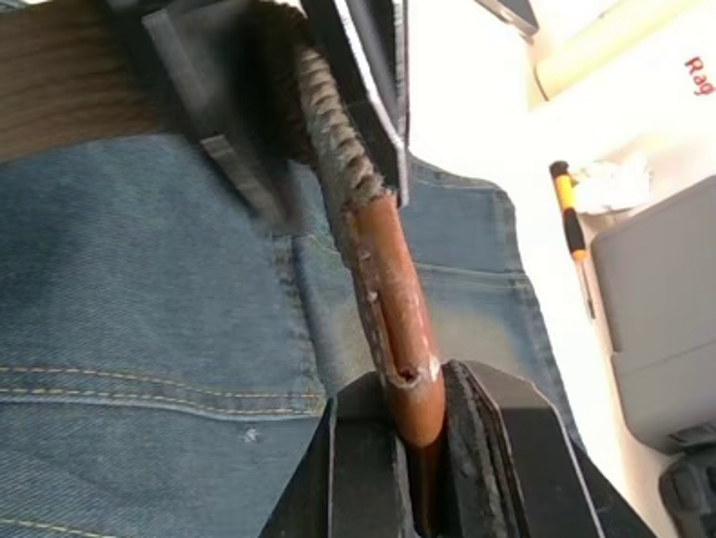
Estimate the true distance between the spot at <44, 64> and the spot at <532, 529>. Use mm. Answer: Around 124 mm.
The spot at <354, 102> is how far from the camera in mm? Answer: It's 121 mm away.
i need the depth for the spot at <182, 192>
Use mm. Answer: About 282 mm.
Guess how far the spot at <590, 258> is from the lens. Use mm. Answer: About 598 mm from the camera.
